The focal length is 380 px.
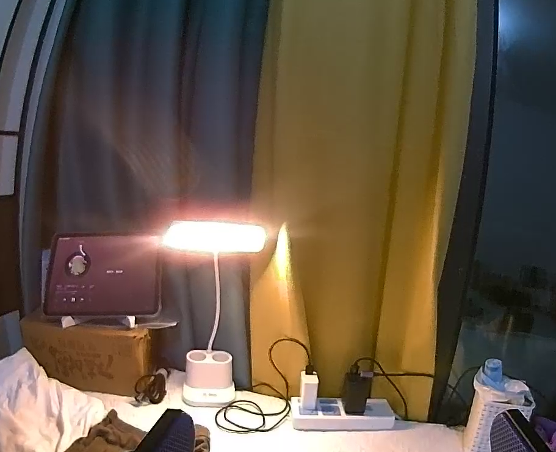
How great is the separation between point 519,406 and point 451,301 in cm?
22.5

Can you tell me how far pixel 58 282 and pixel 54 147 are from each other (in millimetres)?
307

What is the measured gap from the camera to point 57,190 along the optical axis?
75.9cm

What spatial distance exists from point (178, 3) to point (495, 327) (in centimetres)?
84.1

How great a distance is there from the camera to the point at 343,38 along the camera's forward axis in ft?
1.695

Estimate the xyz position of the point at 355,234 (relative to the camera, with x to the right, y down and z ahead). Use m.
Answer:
(0.124, 0.012, 0.596)

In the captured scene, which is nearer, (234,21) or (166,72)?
(234,21)

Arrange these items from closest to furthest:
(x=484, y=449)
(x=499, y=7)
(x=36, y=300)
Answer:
(x=484, y=449) < (x=499, y=7) < (x=36, y=300)

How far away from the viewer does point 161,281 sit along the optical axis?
0.699 meters

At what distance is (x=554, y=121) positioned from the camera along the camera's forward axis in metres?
0.535

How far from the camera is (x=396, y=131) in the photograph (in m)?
0.555

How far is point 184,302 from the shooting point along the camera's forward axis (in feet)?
2.305

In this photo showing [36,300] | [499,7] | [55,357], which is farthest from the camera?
[36,300]

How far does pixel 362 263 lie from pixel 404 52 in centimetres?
35.6

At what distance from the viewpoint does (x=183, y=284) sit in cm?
69.6

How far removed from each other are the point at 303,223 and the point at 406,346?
0.273 m

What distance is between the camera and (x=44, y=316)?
62.9 centimetres

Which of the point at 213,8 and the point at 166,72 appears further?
the point at 166,72

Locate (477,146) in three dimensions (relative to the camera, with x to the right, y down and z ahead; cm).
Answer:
(33.1, -15.2, 57.4)

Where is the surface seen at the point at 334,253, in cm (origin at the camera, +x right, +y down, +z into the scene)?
(9.1, 4.4, 60.3)

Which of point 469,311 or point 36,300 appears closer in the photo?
point 469,311

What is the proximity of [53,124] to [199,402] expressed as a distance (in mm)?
669

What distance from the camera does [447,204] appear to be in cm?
48.5
